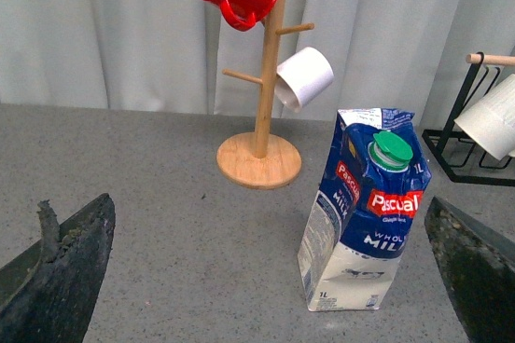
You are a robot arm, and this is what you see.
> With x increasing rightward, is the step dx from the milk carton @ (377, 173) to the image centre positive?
No
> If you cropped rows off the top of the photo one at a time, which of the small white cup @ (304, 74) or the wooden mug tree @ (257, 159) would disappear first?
The small white cup
